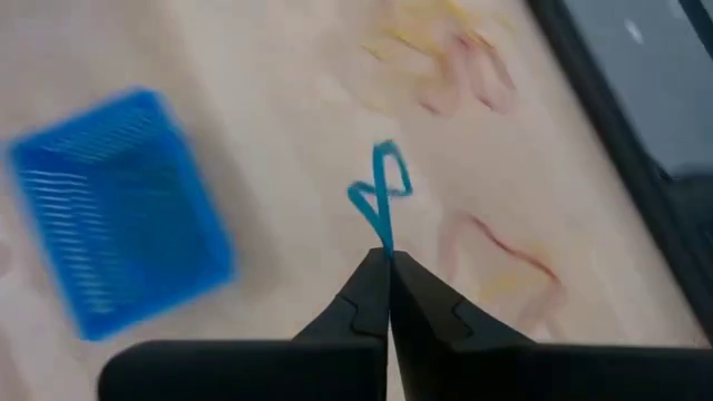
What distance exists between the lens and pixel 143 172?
12.13 inches

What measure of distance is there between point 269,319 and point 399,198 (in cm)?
15.1

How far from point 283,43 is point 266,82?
0.039 metres

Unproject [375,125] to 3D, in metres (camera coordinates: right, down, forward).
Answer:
(0.016, -0.067, 0.319)

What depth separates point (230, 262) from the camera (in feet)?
0.819

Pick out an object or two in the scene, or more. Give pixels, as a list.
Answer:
- thin blue rubber band (381,195)

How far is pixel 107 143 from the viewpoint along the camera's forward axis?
284 millimetres

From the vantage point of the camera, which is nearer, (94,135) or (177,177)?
(94,135)

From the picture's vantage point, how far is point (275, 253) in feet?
1.010

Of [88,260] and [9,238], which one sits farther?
[9,238]

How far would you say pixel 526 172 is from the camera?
0.318 m

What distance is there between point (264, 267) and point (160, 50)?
0.704ft

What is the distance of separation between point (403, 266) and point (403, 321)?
14mm

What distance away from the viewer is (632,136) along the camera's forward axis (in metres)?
0.312

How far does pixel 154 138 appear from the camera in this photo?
0.999ft

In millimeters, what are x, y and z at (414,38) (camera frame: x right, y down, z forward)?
(52, -147, 326)

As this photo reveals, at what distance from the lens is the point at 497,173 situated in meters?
0.317
